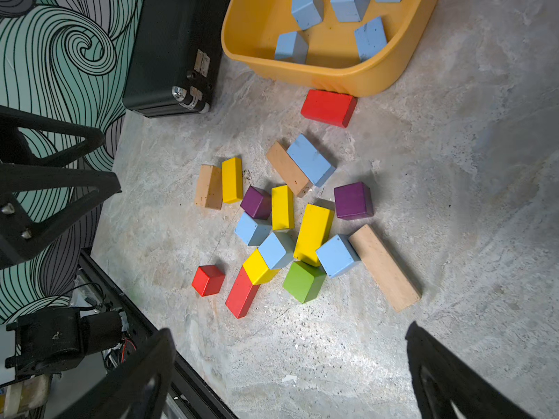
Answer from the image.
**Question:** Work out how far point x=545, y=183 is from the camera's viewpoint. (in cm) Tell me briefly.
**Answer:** Roughly 17.4 centimetres from the viewpoint.

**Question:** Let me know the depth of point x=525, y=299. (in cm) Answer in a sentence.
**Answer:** It's 17.3 centimetres away.

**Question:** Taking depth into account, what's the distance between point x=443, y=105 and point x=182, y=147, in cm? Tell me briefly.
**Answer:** Approximately 40.8 centimetres.

